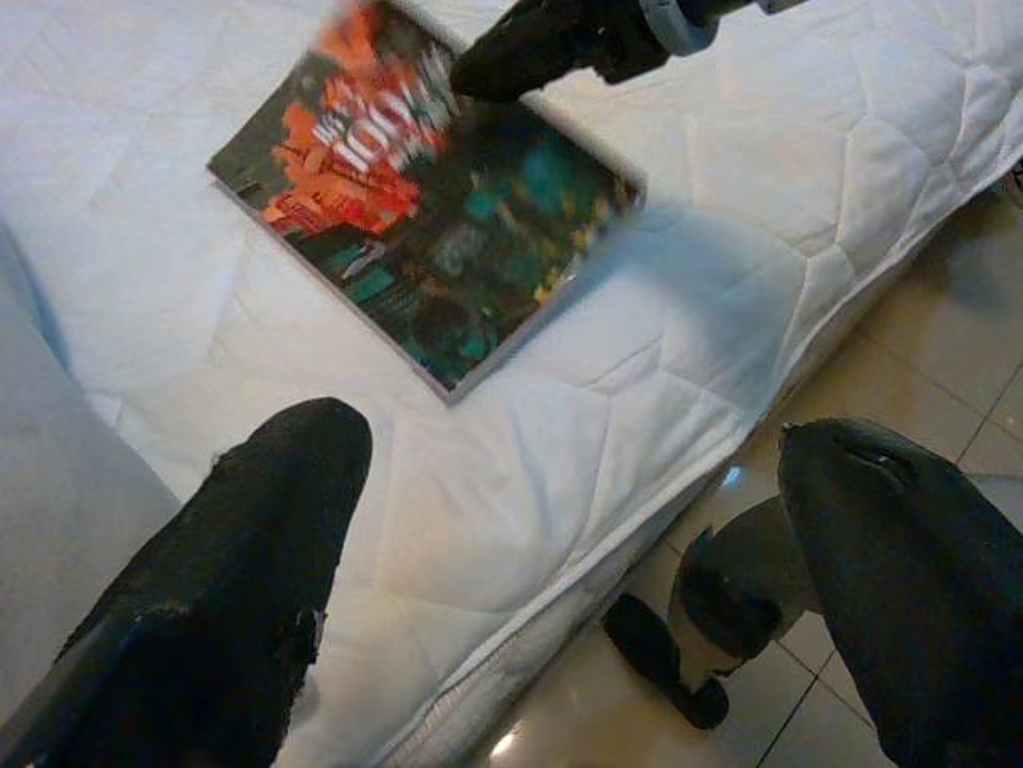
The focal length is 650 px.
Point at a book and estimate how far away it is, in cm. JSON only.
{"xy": [425, 240], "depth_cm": 35.1}
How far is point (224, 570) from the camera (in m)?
0.061
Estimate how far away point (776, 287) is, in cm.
43.8
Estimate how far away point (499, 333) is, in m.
0.340
